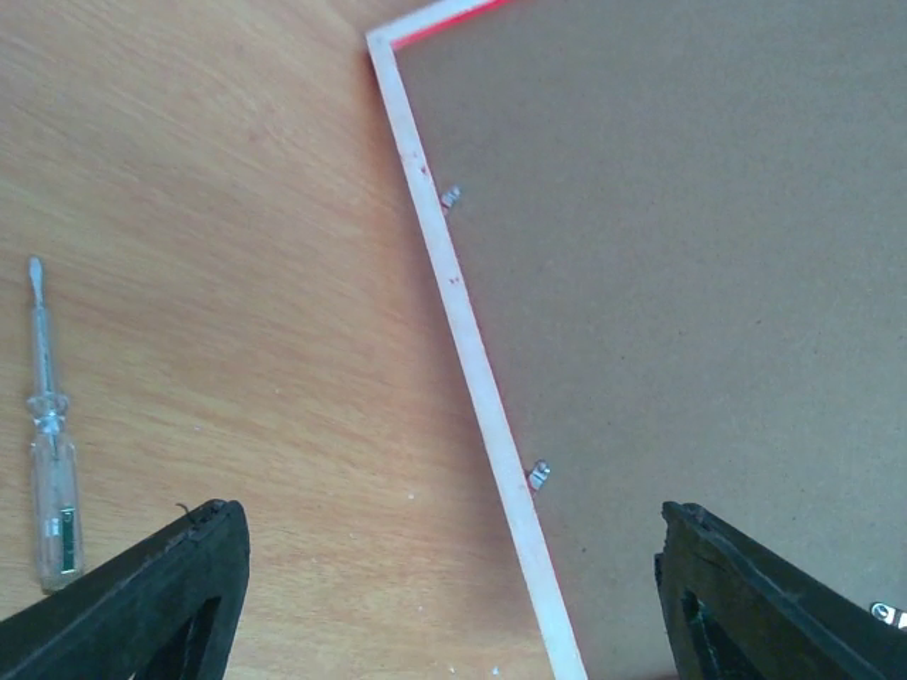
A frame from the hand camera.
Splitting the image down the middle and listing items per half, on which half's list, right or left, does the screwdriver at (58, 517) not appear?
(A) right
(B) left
A

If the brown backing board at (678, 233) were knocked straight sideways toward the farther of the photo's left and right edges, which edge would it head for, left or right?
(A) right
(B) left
B

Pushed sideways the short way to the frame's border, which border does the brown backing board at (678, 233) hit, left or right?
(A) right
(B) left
A

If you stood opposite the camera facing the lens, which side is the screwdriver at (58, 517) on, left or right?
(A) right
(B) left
A

